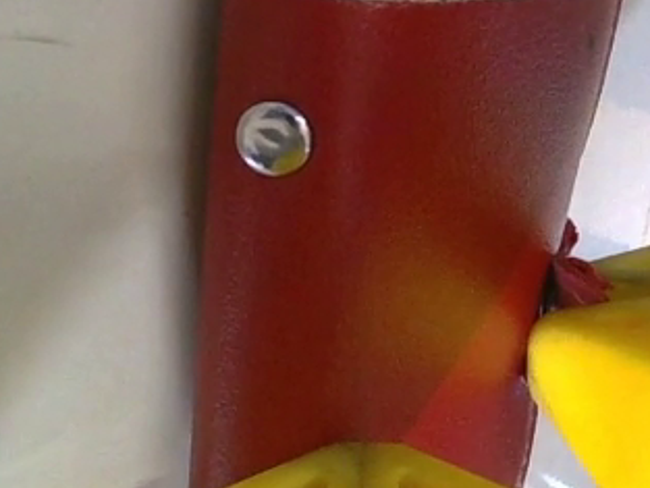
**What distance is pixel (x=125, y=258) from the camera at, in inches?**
3.0

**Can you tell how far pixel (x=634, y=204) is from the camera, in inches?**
7.8

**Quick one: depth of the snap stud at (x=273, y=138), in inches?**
2.8

